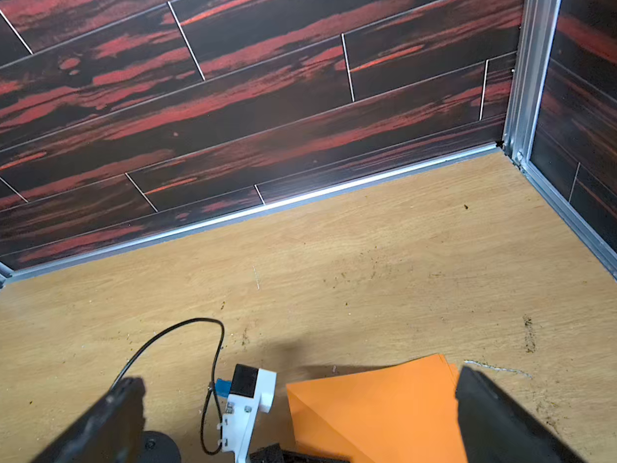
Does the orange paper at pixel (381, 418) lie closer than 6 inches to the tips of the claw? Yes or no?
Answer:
No
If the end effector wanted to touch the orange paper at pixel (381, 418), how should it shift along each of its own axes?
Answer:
Right: 3.8 inches, down: 11.0 inches, forward: 6.7 inches
